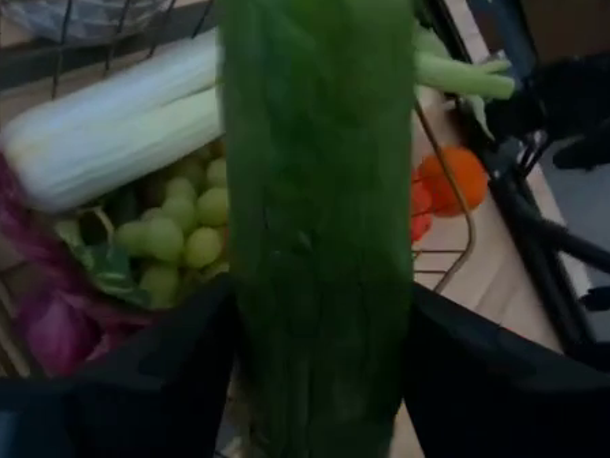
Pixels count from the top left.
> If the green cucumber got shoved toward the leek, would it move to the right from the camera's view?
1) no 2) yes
1
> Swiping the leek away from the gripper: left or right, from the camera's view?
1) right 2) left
2
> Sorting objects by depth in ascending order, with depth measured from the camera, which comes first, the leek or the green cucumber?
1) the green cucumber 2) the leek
1
